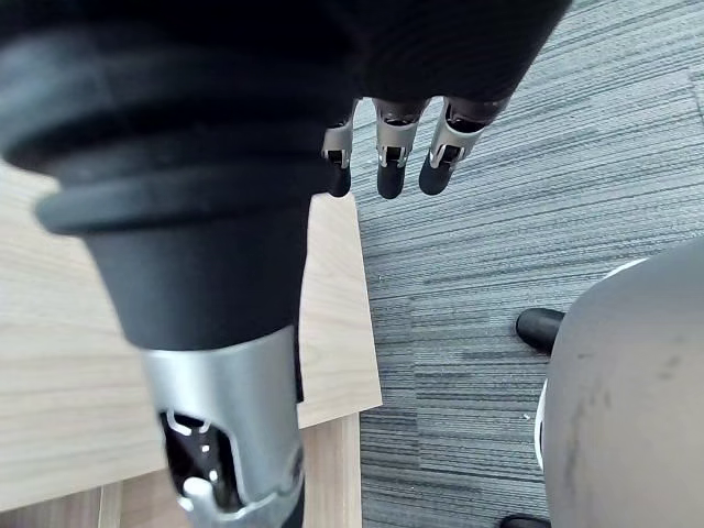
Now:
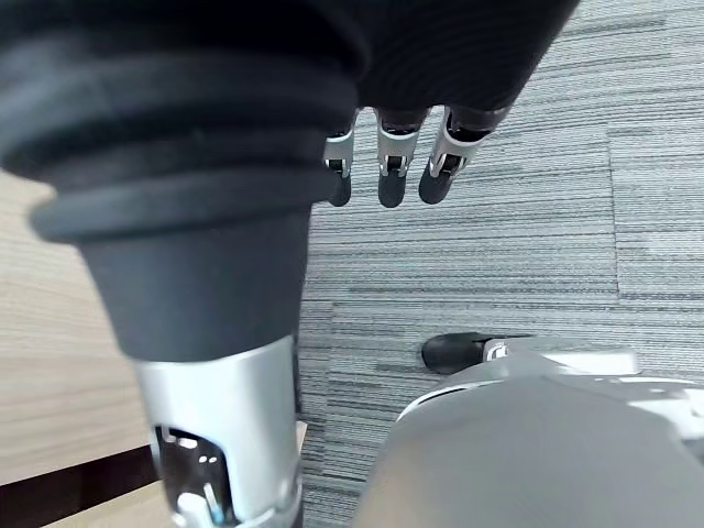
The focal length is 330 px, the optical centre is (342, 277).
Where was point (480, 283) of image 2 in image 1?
[567, 256]
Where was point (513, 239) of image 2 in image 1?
[599, 205]
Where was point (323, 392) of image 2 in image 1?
[411, 385]
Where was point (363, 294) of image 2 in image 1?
[439, 284]
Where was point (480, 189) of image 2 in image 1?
[553, 160]
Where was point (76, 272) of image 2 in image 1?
hidden
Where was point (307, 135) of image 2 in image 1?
on the gripper
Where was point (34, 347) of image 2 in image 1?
hidden
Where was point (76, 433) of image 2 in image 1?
hidden
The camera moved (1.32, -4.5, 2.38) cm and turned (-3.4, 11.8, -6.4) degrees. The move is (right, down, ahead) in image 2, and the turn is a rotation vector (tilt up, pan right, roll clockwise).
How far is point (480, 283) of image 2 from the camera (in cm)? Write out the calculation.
Match in image 1: (567, 256)
Lens distortion: small
With the camera's turn undone = (567, 256) rotated by (3.4, -11.8, 6.4) degrees = (481, 259)
Shift in y = 259 - 283 = -24 px
Pixels from centre = 259 - 277 = -18 px
Depth = (focal length * move down - pixels from centre * move ahead) / shift = (330 * (-4.5) - (-18) * 2.38) / (-24) = (-1485 - (-42.84)) / (-24) = -1442.16 / (-24) = 60.1 cm
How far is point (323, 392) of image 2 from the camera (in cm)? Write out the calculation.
Match in image 1: (411, 385)
Lens distortion: small
With the camera's turn undone = (411, 385) rotated by (3.4, -11.8, 6.4) degrees = (331, 365)
Shift in y = 365 - 392 = -27 px
Pixels from centre = 365 - 277 = 88 px
Depth = (focal length * move down - pixels from centre * move ahead) / shift = (330 * (-4.5) - 88 * 2.38) / (-27) = (-1485 - 209.44) / (-27) = -1694.44 / (-27) = 62.8 cm
